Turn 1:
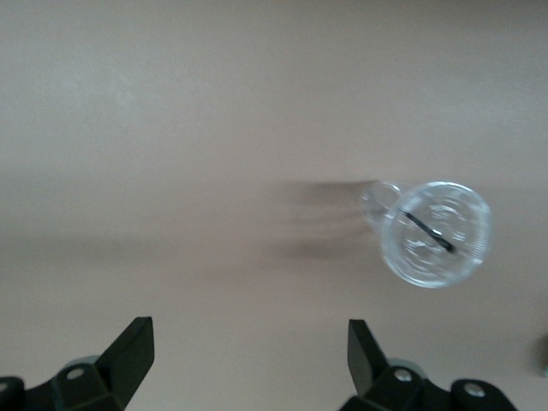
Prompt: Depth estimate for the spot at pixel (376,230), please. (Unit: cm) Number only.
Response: 43.9

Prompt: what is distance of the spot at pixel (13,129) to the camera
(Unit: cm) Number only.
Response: 39.1

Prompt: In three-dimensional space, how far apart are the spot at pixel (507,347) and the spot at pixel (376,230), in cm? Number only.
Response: 28.2

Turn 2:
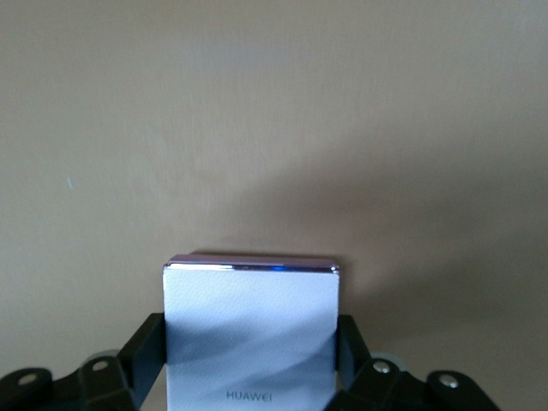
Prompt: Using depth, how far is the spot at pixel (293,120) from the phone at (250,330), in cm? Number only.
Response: 9.3

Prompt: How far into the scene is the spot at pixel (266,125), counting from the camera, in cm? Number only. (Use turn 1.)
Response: 40.3

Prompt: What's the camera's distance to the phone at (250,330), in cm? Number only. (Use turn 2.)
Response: 14.0

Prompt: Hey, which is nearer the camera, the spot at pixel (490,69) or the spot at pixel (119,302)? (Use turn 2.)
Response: spot at pixel (490,69)

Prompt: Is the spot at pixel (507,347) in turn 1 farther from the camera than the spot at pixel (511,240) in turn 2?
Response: Yes.

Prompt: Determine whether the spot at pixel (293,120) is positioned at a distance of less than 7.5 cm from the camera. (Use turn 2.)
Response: No.

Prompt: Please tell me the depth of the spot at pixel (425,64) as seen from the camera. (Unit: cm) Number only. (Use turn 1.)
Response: 39.6

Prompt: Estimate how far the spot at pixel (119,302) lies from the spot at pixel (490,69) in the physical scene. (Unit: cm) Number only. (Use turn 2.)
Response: 19.9

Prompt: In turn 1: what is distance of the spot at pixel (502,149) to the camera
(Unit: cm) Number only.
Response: 42.3

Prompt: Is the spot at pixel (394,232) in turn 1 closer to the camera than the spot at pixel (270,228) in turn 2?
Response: No.

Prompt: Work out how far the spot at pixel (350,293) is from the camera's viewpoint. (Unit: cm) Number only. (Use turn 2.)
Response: 15.1

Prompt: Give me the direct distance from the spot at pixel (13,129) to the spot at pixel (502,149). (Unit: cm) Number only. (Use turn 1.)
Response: 60.6

